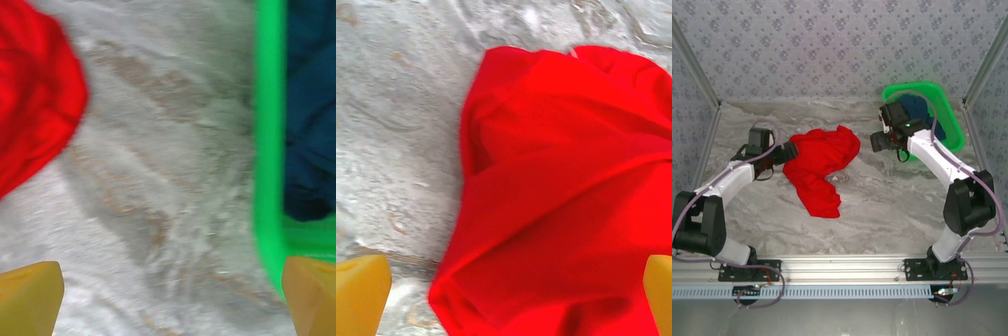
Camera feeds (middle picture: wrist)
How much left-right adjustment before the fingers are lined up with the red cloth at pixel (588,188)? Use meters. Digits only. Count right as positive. 0.032
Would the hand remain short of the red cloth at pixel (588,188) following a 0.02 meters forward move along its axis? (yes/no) yes
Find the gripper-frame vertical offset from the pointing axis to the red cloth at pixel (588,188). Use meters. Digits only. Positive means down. -0.009
